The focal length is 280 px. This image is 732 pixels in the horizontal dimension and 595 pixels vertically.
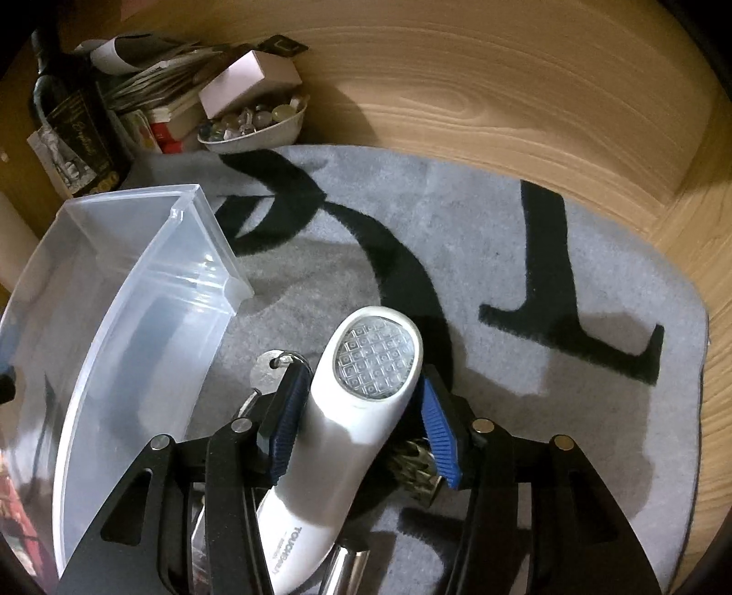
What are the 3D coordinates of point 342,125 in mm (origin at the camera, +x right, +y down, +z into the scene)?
(-17, -187, 254)

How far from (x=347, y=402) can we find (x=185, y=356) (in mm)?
83

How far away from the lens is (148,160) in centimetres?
20.1

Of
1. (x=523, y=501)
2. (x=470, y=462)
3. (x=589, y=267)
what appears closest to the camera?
(x=470, y=462)

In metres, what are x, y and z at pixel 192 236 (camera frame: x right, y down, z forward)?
(-0.064, -0.026, 0.094)

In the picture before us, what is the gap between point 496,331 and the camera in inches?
5.44

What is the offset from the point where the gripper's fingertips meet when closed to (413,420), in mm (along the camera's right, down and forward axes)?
(23, 15, -16)

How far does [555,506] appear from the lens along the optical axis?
0.042 metres

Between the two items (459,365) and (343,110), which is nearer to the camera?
(459,365)

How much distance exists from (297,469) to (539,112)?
12.23 inches

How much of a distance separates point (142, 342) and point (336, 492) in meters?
0.088

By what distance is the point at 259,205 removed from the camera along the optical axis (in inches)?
7.49

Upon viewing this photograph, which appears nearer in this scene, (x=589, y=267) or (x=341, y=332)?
(x=341, y=332)

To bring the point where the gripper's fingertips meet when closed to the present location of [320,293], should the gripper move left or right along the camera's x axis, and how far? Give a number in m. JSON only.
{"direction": "left", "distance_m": 0.022}

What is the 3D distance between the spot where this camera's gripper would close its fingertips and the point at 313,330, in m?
0.036

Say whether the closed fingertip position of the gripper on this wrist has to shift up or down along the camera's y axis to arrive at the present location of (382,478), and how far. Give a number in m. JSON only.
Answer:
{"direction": "down", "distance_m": 0.040}

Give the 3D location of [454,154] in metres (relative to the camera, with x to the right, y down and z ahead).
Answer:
(0.097, -0.151, 0.247)

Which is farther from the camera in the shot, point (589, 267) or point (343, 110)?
point (343, 110)

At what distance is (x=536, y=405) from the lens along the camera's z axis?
11.7cm

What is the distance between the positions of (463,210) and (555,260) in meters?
0.074

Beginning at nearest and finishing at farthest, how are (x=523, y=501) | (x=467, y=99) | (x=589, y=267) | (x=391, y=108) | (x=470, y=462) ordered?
(x=470, y=462) → (x=523, y=501) → (x=589, y=267) → (x=467, y=99) → (x=391, y=108)

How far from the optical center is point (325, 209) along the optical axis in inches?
7.27

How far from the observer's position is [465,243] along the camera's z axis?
0.167 meters

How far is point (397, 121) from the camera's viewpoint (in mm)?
237

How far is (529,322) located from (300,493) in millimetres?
142

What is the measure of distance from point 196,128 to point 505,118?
0.963ft

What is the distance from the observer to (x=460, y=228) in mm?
173
